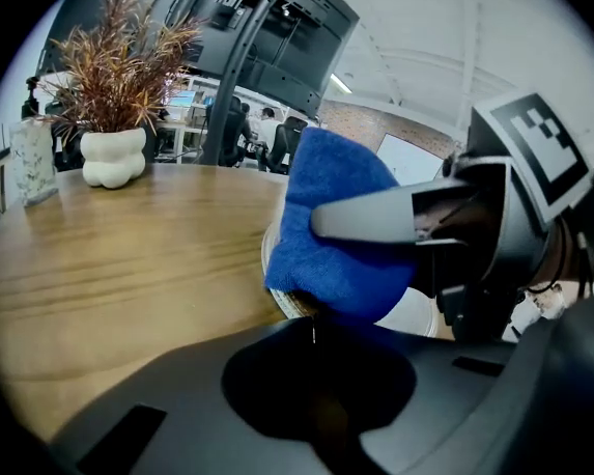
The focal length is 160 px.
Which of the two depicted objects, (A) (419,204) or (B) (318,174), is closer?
(A) (419,204)

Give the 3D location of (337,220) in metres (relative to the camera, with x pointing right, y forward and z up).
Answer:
(0.026, 0.098, 0.011)

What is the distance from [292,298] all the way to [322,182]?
94 mm

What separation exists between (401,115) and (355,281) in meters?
4.377

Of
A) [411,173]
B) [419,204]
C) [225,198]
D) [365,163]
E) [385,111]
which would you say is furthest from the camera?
[385,111]

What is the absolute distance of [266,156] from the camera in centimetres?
215.4

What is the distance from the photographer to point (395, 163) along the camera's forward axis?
7.883ft

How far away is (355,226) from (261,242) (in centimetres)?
11.3

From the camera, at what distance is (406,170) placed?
2.308 meters

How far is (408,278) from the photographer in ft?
0.286

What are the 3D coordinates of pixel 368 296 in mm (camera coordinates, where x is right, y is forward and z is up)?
(47, 94, -39)

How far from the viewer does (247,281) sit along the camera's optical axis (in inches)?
4.97

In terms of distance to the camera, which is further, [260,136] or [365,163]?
[260,136]

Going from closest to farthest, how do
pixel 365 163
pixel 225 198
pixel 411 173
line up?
pixel 365 163 < pixel 225 198 < pixel 411 173

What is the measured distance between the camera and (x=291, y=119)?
1.793 metres

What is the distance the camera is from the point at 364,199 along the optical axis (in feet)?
0.280

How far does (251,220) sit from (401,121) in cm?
428.2

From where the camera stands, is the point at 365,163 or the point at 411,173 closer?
the point at 365,163

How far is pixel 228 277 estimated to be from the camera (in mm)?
123

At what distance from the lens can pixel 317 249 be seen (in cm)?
11.0

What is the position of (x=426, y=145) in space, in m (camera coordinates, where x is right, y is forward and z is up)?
(2.739, 2.450, 2.034)

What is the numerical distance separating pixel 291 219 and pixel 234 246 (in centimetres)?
7.0

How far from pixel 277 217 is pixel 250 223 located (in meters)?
0.050
